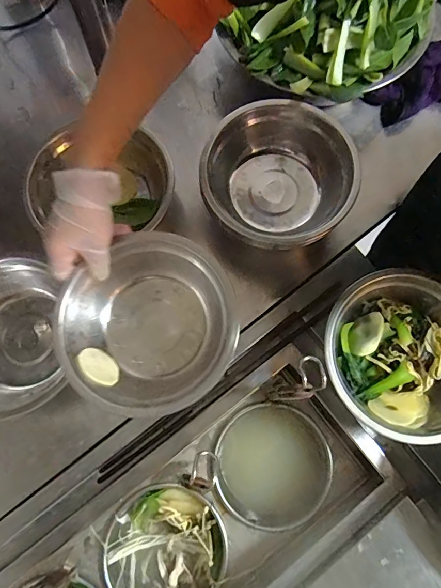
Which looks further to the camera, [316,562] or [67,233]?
[316,562]

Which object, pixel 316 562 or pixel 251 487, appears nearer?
pixel 316 562

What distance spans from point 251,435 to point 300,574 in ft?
0.545

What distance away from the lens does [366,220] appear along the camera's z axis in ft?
1.946

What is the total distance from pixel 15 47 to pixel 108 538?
2.434 feet

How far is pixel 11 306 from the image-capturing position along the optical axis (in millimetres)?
509

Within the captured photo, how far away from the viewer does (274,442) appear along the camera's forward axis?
21.23 inches

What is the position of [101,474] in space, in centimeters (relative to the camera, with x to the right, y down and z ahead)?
(-15.0, 22.7, 48.5)

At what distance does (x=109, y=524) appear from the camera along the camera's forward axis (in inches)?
19.54

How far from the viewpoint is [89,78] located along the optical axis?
23.82 inches

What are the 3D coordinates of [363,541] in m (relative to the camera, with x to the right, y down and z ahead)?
(0.162, 0.281, 0.437)

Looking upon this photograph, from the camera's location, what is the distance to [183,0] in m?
0.334

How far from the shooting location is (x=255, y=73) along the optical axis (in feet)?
1.666

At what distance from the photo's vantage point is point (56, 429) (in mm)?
483

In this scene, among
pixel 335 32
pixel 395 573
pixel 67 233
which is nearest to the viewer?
pixel 67 233

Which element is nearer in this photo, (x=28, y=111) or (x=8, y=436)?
(x=8, y=436)

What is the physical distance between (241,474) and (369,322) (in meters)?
0.267

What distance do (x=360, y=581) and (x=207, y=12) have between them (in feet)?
1.951

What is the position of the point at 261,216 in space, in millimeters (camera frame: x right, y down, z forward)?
(55, -105, 520)

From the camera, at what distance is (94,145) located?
372 millimetres

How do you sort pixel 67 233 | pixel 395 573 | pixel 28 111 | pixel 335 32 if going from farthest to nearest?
1. pixel 28 111
2. pixel 335 32
3. pixel 395 573
4. pixel 67 233

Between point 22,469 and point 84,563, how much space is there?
14.6cm

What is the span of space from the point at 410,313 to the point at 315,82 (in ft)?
1.033
